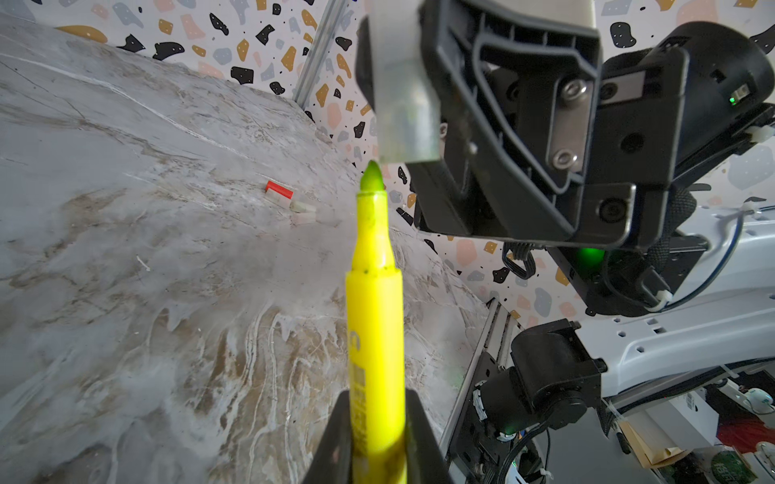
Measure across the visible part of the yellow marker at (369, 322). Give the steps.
Real span ~ 1.3 cm
Edge pixels: (347, 323), (402, 321)
Apparent span = sqrt((402 - 347)**2 + (323 - 321)**2) = 55 px
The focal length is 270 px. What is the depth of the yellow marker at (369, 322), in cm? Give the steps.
Distance = focal length * real span / apparent span = 270 * 1.3 / 55 = 6.4 cm
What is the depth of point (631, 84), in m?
0.100
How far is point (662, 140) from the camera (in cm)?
9.2
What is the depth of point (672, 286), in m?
0.193
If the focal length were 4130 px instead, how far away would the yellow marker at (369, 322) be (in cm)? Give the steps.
Distance = focal length * real span / apparent span = 4130 * 1.3 / 55 = 97.6 cm
